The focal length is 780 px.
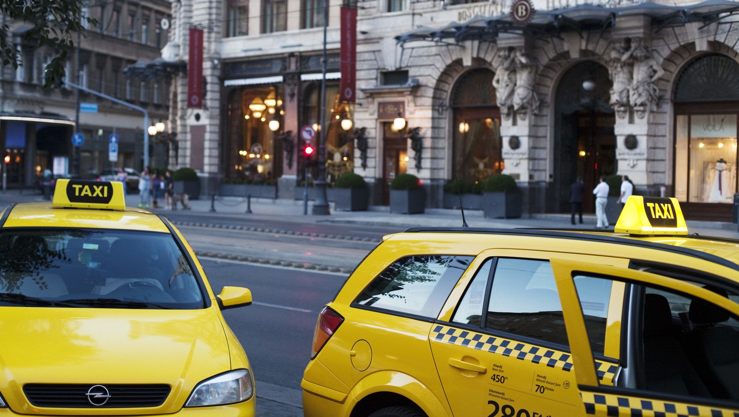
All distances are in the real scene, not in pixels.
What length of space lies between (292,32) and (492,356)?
3418 centimetres

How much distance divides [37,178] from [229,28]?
72.2ft

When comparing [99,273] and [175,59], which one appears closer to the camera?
[99,273]

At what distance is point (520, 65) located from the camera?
1111 inches

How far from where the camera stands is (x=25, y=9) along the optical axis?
31.2 feet

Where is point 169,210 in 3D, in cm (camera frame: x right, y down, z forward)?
(-848, 9, 3309)

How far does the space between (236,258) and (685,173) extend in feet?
56.5

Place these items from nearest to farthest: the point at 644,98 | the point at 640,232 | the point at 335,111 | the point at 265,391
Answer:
the point at 640,232 < the point at 265,391 < the point at 644,98 < the point at 335,111

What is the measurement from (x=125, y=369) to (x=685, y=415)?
266cm

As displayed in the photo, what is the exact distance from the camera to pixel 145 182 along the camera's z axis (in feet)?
113

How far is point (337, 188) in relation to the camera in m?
32.8

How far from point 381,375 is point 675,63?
2495 cm

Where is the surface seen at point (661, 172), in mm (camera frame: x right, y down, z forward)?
(9891, -1221, 26469)

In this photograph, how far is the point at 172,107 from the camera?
45469mm

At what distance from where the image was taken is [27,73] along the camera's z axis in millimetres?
54125

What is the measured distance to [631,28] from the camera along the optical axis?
25500 millimetres

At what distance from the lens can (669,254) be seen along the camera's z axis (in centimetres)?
328

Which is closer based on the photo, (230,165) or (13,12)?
(13,12)

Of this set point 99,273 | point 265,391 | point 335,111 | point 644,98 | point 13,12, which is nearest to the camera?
point 99,273

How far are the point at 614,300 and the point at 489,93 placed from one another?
2820 cm

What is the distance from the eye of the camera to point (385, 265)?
448 centimetres

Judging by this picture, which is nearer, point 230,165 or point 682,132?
point 682,132

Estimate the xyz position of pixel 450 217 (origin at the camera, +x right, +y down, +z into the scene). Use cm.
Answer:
(309, 34, 2991)
